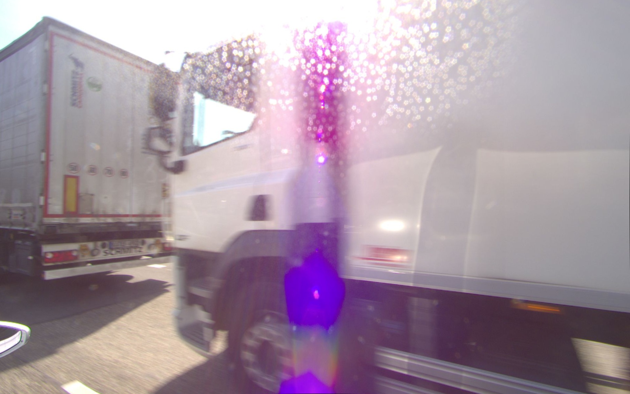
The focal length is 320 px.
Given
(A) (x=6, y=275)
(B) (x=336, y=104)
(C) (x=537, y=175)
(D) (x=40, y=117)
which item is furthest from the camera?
(A) (x=6, y=275)

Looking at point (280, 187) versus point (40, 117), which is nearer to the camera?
point (280, 187)

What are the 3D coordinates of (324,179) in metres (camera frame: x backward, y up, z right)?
(-2.19, 0.15, 0.06)

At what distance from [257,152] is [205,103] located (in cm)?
75

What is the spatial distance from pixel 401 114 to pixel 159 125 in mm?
1769

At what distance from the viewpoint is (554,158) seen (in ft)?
4.07

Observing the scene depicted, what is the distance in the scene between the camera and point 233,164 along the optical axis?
2.48 metres

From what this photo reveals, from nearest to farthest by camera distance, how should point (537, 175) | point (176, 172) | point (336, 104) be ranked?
point (537, 175)
point (336, 104)
point (176, 172)

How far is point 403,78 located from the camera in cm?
150

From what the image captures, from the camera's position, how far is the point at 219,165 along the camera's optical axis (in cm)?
256

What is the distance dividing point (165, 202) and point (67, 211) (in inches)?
121

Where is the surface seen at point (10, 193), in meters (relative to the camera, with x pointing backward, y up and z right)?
(-5.08, 0.15, -4.81)

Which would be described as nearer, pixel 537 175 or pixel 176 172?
pixel 537 175

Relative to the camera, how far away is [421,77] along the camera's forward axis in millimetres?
1472

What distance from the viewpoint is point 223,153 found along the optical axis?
253 cm

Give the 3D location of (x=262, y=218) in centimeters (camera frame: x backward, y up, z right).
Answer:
(-219, -10, -36)

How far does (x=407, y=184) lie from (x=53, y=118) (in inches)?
208

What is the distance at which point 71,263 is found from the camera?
5.13 meters

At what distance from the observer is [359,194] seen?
201 centimetres

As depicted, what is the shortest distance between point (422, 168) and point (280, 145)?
1048 millimetres

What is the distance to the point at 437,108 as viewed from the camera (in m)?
1.45

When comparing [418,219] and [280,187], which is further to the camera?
[280,187]

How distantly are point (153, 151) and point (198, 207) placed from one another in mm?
534
